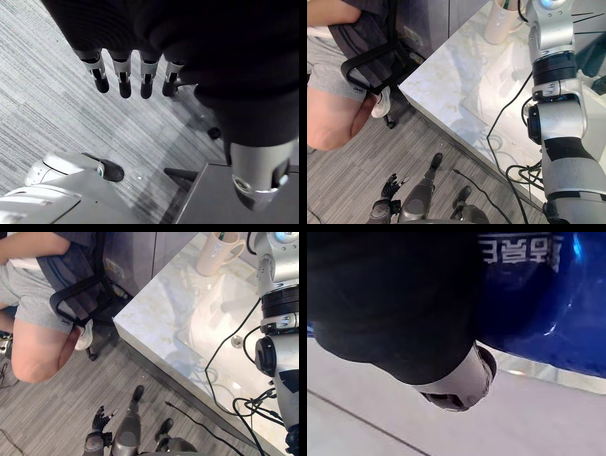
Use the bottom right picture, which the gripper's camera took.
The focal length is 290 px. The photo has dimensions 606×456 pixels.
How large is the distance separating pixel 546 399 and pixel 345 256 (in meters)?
0.273

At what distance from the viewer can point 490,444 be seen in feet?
1.150

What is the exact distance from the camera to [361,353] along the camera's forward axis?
2.79 inches

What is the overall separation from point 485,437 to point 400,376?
0.296 m

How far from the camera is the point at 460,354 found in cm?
8.0

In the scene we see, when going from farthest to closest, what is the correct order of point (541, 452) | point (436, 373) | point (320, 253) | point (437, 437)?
point (437, 437)
point (541, 452)
point (436, 373)
point (320, 253)

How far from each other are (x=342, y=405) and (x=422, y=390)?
0.507 metres

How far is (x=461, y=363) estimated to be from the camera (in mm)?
82

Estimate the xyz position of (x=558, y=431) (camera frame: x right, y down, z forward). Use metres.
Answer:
(0.105, 0.090, 0.294)

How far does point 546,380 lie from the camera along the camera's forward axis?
289 mm

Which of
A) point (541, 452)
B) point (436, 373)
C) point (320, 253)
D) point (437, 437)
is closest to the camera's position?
point (320, 253)

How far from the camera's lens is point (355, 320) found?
0.066 meters

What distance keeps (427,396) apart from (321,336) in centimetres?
3.6

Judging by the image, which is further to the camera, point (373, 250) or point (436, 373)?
point (436, 373)

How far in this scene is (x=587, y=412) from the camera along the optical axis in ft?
0.894

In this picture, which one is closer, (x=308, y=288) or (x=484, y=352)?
(x=308, y=288)

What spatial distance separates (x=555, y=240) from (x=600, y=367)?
0.031 meters

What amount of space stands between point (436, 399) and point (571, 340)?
0.045m

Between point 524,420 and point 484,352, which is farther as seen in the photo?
point 524,420

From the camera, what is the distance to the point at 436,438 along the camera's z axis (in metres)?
0.403

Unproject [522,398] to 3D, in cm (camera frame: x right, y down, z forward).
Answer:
(7.2, 5.9, 31.0)

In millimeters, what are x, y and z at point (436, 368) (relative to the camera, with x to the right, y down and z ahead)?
(-5, 7, 79)

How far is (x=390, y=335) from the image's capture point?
6.9 centimetres
